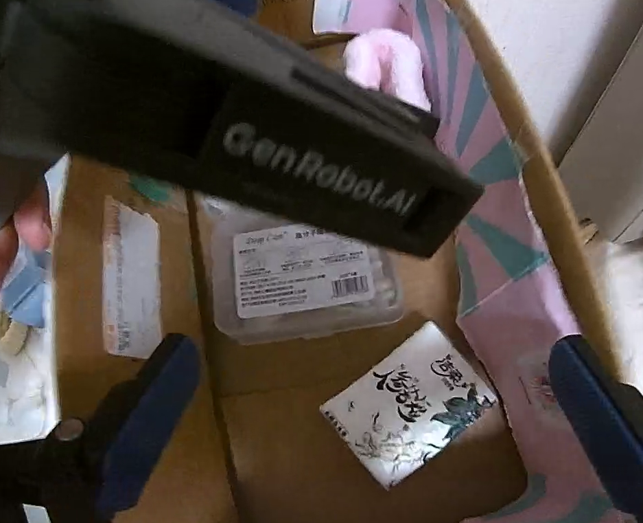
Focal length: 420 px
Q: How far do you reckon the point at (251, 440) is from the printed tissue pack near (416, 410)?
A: 0.083 m
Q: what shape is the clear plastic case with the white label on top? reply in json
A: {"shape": "rectangular with rounded corners"}
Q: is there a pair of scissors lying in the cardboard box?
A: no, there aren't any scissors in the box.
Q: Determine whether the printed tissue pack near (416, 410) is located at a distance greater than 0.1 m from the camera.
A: yes
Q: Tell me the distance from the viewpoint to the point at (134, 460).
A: 0.076 m
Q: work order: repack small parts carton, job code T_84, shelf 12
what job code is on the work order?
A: the job code is T_84.
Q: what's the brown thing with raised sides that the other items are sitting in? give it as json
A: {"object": "cardboard box"}
